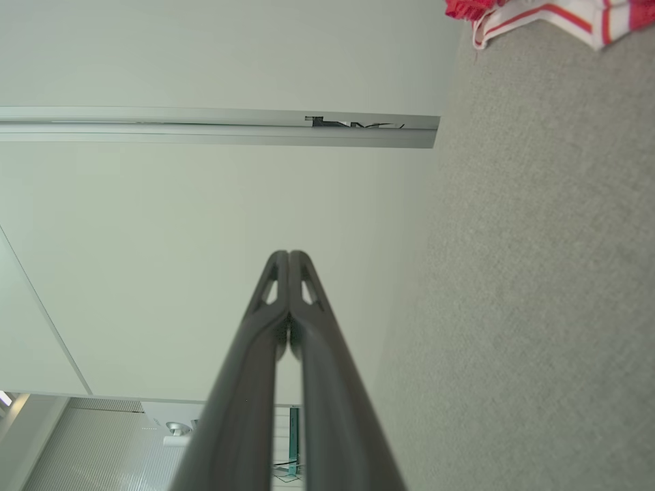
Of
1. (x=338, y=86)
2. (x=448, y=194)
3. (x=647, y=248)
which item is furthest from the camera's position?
(x=338, y=86)

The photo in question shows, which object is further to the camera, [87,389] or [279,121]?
[87,389]

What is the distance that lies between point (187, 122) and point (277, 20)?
0.250 meters

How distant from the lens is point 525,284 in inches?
8.57

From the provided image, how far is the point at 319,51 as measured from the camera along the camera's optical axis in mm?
579

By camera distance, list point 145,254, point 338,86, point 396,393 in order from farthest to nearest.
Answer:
point 145,254
point 338,86
point 396,393

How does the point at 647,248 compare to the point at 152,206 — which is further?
the point at 152,206

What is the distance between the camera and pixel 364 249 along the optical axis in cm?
84.3

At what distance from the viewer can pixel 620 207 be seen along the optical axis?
158mm

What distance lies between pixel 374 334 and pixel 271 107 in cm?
72.2

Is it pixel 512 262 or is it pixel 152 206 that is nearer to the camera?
pixel 512 262

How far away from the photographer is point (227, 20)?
536mm

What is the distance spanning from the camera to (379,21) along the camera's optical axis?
22.09 inches

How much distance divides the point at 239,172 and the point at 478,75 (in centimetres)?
51.8

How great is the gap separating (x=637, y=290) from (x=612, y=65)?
0.103 metres

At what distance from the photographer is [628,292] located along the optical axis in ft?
0.505

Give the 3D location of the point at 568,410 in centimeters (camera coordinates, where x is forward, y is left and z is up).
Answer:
(18.4, -12.5, -8.6)

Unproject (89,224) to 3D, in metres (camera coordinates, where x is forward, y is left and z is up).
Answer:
(0.747, 0.574, 0.051)

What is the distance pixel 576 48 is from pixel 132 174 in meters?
0.750

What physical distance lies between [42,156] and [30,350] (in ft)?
2.412

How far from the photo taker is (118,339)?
0.988 meters

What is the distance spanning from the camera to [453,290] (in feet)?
1.018

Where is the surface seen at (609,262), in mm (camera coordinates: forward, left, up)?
(163, -128, -8)
